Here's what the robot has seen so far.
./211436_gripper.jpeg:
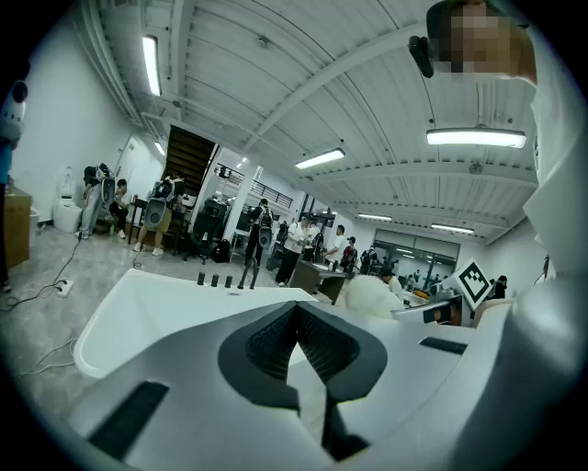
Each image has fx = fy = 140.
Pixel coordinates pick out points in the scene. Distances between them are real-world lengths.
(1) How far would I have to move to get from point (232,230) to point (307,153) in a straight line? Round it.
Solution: ~2.6 m
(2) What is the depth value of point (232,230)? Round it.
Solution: ~3.3 m
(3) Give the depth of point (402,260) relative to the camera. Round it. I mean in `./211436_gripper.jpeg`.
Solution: ~4.2 m
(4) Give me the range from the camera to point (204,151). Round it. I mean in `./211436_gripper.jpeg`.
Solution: ~3.1 m
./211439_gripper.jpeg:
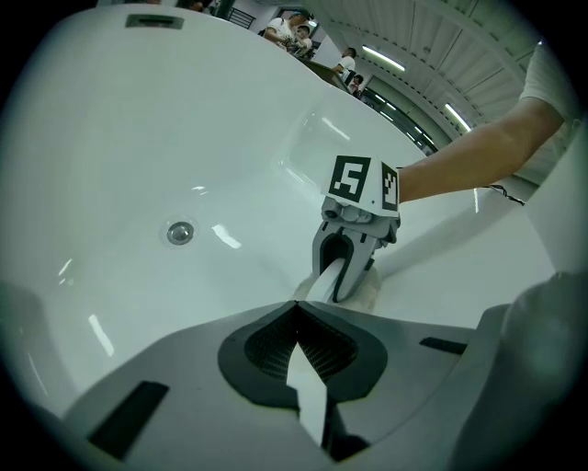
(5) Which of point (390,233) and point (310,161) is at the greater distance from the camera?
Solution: point (310,161)
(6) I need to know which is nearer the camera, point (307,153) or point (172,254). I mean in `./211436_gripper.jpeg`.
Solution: point (172,254)
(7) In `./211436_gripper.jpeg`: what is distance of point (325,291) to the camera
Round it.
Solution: ~2.4 m
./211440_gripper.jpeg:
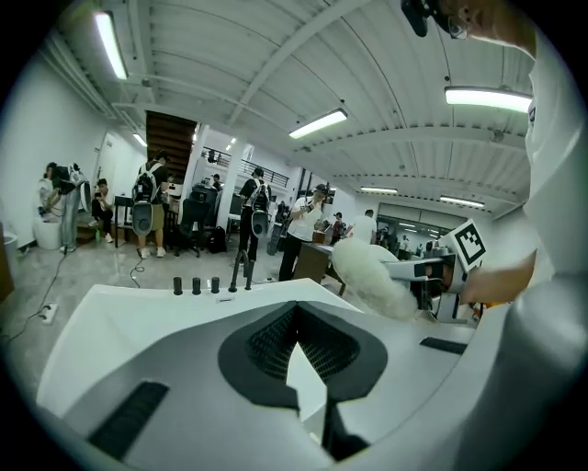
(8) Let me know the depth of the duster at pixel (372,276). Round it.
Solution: ~0.2 m
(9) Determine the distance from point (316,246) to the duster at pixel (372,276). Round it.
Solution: ~1.6 m
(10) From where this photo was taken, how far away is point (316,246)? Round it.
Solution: ~1.8 m
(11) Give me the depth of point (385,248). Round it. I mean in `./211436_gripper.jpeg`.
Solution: ~4.4 m
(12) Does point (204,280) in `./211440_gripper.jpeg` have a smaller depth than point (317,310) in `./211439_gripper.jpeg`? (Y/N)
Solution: N
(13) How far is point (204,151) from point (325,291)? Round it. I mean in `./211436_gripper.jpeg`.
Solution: ~4.6 m
